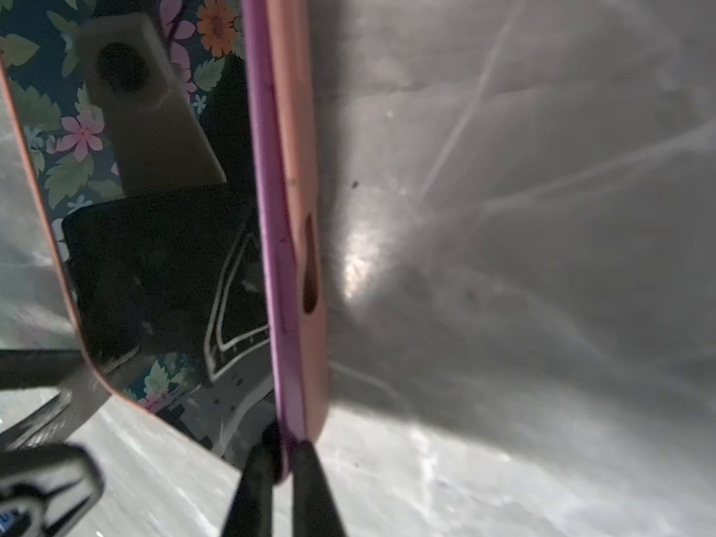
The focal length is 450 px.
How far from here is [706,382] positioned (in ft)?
0.253

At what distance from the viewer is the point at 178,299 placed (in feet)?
0.326

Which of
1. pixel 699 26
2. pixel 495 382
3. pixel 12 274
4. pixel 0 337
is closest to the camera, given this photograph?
pixel 699 26

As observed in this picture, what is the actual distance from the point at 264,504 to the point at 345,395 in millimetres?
32

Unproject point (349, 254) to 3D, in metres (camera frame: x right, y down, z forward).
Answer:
(-0.002, -0.003, 0.086)

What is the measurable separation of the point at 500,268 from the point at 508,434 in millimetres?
33

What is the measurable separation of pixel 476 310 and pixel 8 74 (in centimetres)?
9.8

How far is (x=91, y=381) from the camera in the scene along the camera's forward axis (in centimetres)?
12.8

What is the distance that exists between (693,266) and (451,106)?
3.7 centimetres

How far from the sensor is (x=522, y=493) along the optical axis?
100 millimetres

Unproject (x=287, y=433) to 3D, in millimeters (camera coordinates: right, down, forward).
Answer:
(-14, 29, 89)

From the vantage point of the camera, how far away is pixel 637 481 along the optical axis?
0.293 feet

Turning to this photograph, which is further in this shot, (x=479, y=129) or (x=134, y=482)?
(x=134, y=482)

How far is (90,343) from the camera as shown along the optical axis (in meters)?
0.109

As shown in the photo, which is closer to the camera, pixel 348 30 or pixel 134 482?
pixel 348 30

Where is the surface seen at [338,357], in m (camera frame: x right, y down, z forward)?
(-0.005, 0.017, 0.100)

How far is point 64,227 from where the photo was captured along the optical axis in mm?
93

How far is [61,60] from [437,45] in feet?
0.241

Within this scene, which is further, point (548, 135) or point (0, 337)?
point (0, 337)

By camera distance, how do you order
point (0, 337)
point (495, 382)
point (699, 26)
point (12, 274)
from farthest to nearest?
point (0, 337), point (12, 274), point (495, 382), point (699, 26)

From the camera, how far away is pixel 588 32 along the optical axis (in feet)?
0.193

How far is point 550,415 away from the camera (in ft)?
0.291

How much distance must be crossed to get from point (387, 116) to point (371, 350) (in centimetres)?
4.5
